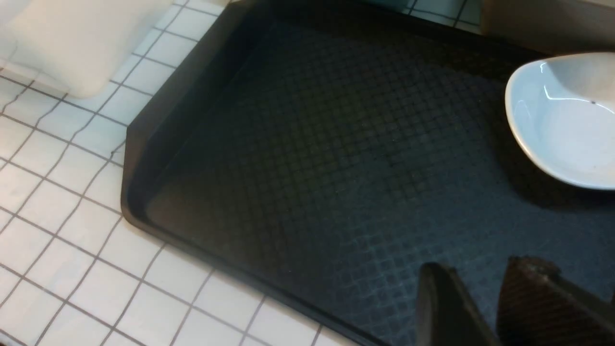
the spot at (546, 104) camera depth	15.2 in.
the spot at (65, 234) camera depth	14.9 in.
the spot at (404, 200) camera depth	14.1 in.
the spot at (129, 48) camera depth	18.2 in.
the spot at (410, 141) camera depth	15.1 in.
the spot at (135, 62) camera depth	18.2 in.
